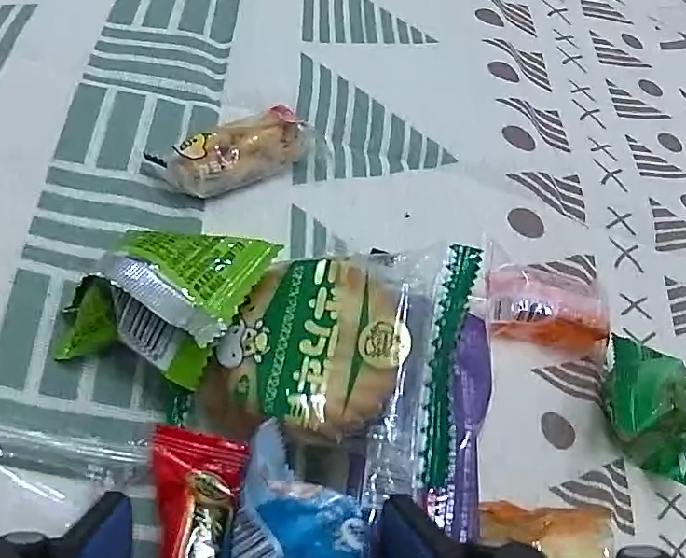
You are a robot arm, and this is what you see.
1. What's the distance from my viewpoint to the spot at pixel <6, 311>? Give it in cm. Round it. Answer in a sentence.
The spot at pixel <6, 311> has a depth from the camera of 18 cm.
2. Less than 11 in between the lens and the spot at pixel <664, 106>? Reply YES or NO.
NO
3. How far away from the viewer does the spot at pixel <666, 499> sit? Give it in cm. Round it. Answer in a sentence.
The estimated depth of the spot at pixel <666, 499> from the camera is 24 cm.
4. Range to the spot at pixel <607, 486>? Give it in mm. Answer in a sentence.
In camera coordinates, the spot at pixel <607, 486> has a depth of 228 mm.
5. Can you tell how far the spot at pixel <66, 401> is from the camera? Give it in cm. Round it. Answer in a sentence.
The spot at pixel <66, 401> lies at roughly 17 cm from the camera.
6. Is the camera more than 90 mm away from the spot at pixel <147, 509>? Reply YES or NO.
YES
